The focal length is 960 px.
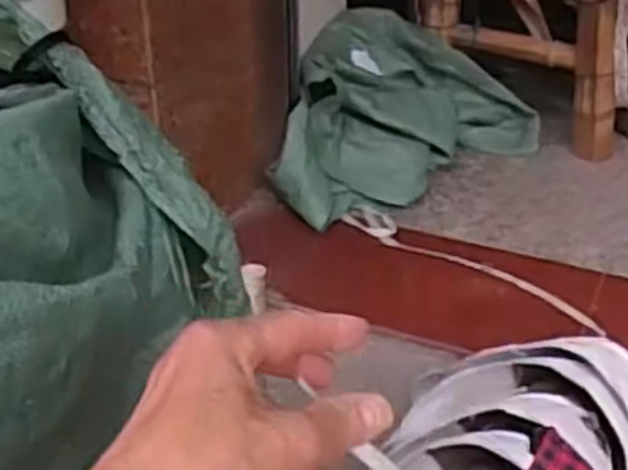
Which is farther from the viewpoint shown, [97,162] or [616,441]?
[616,441]

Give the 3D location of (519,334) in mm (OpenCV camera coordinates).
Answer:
(224, 108, 1036)

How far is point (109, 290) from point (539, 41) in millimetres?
970

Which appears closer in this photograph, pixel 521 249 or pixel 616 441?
pixel 616 441

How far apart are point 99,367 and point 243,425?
21.2 cm

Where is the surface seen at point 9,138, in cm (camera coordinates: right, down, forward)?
(-17.4, -5.5, 56.0)

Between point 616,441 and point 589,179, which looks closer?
point 616,441

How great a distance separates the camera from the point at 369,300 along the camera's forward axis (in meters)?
1.082

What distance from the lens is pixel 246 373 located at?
0.375 m

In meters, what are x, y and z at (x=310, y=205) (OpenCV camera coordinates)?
(-0.005, -0.038, 1.224)

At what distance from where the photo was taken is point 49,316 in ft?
1.643

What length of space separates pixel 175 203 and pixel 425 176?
0.697m

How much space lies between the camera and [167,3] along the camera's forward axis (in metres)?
1.037

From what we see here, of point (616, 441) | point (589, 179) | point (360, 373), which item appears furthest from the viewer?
point (589, 179)

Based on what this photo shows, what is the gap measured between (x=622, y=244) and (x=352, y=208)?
0.348m

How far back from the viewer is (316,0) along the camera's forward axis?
136.9cm

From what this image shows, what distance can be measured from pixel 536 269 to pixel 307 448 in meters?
0.835

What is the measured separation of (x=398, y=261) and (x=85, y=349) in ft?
2.231

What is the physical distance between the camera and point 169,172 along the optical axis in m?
0.662

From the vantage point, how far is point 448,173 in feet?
4.422

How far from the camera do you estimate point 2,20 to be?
630 millimetres

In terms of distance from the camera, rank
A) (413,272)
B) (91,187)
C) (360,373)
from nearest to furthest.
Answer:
(91,187) → (360,373) → (413,272)

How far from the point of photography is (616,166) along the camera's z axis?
1360 mm
